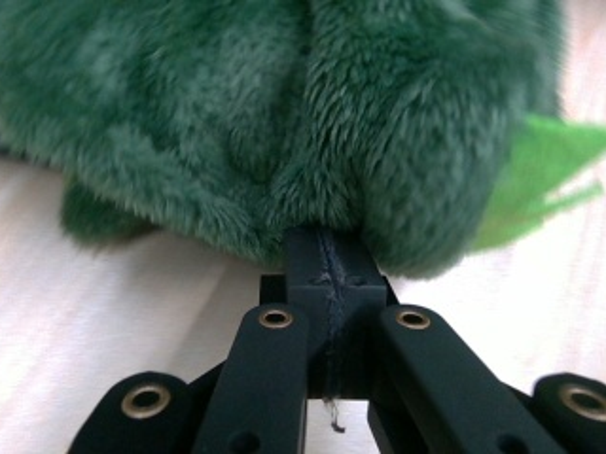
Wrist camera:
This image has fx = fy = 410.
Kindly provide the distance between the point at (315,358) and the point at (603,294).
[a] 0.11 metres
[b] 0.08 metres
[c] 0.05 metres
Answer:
[a] 0.11 metres
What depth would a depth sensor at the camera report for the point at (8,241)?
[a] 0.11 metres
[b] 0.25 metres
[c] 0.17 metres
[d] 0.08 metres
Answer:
[a] 0.11 metres
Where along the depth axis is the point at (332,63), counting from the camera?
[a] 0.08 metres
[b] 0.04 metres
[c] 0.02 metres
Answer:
[a] 0.08 metres
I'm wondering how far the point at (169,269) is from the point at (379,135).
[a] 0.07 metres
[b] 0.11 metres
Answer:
[a] 0.07 metres
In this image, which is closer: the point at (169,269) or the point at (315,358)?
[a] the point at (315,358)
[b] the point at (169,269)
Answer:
[a] the point at (315,358)
